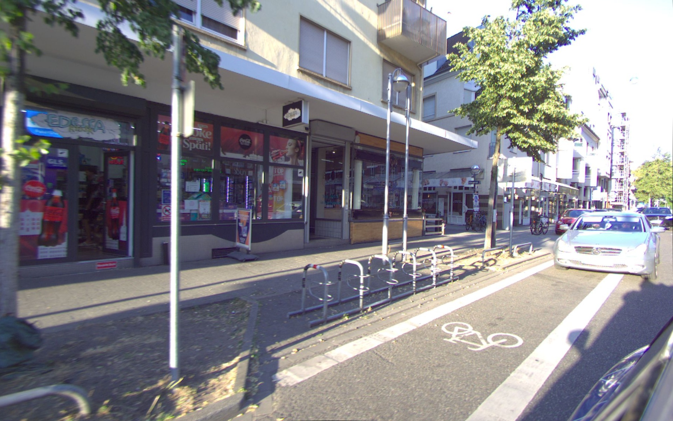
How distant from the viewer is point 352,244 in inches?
443

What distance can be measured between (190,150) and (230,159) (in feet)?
3.24

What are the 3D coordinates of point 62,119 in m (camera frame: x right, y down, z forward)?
(-4.73, -1.47, 6.10)

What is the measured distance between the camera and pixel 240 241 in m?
8.48

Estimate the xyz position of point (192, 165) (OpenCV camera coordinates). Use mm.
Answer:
(-5352, -1514, 13342)

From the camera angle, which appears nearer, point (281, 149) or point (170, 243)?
point (170, 243)

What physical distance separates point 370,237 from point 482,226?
10.2 metres

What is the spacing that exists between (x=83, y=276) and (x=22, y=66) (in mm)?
4441

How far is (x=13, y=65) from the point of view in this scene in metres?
2.69

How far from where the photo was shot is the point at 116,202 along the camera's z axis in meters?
7.22

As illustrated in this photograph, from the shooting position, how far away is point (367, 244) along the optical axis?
1151cm

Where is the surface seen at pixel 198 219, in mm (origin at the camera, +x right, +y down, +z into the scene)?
(-3025, 277, 7902)

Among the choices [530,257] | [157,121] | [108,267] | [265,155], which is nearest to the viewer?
[108,267]

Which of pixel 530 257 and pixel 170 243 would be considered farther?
pixel 530 257

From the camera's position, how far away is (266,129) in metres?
9.06

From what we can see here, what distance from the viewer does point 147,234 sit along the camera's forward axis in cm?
714

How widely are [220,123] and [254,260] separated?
3.19 m

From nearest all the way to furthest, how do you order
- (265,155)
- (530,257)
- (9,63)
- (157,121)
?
(9,63)
(157,121)
(265,155)
(530,257)

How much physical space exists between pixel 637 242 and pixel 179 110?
353 inches

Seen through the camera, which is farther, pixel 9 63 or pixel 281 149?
pixel 281 149

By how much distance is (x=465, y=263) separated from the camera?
906cm

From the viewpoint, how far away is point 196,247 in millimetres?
7851

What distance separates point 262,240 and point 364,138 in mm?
5067
